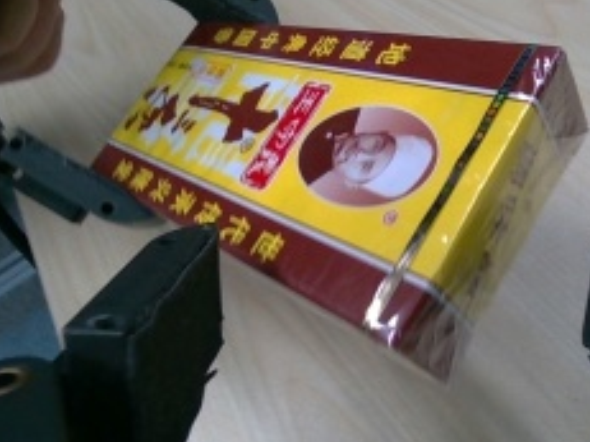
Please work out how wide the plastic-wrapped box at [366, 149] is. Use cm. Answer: 5.5
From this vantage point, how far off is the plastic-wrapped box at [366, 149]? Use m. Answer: 0.104
